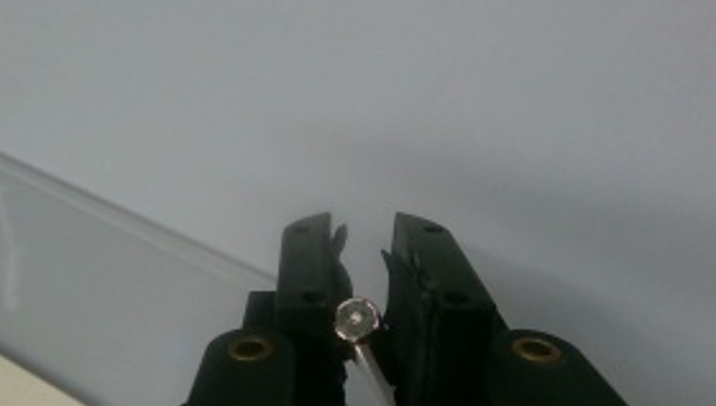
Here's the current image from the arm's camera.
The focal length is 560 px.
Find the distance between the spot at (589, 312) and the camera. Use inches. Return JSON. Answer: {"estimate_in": 5}
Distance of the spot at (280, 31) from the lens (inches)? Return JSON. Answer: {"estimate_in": 8}
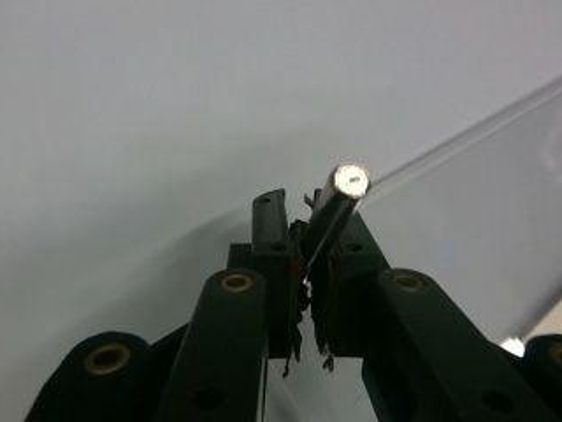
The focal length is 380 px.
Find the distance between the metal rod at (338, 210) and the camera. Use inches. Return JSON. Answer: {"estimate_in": 3}
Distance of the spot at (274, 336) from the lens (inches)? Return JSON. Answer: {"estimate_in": 3}
